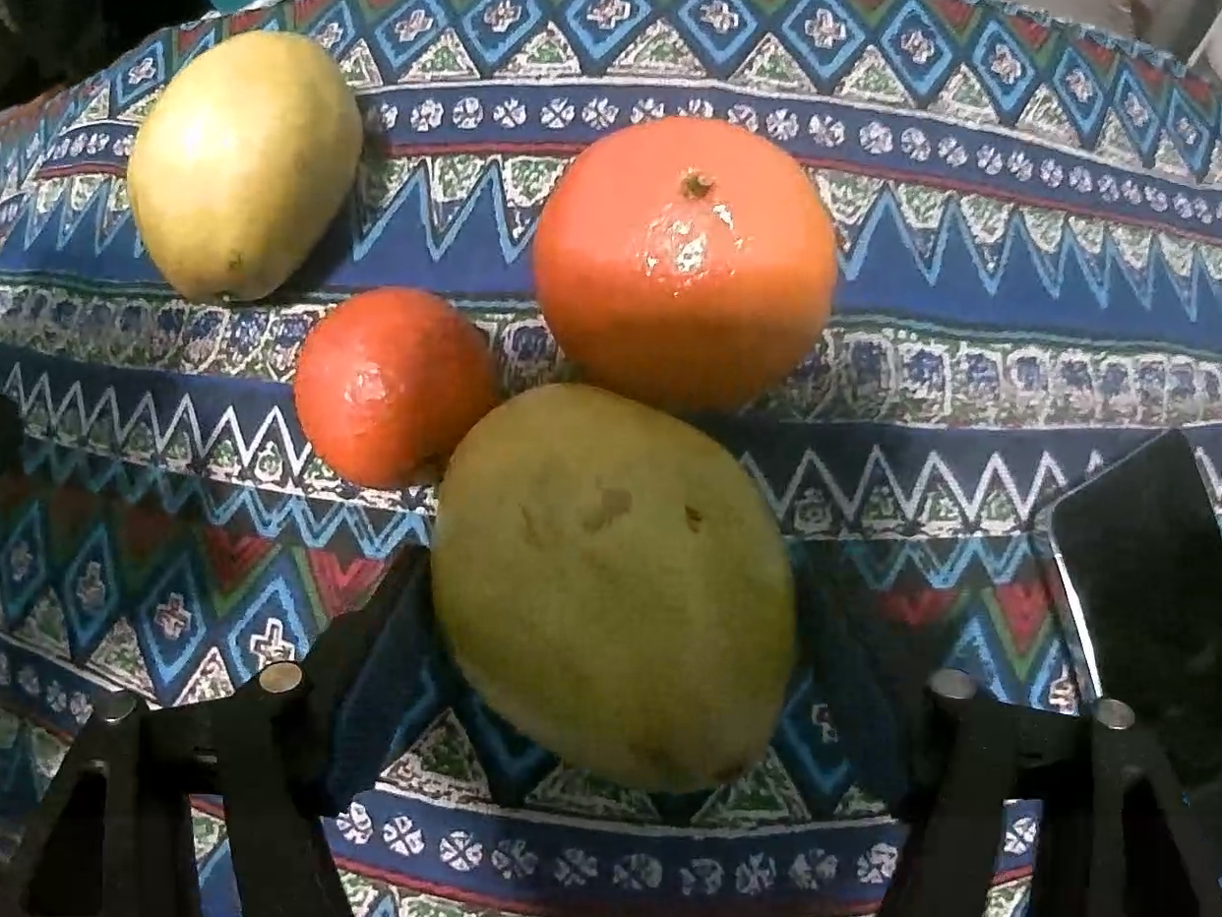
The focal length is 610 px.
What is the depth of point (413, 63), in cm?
17.4
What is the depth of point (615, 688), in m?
0.077
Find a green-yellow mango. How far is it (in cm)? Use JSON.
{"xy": [610, 587], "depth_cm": 7.9}
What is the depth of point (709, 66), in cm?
16.8
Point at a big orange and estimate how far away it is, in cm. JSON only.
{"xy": [686, 263], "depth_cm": 10.8}
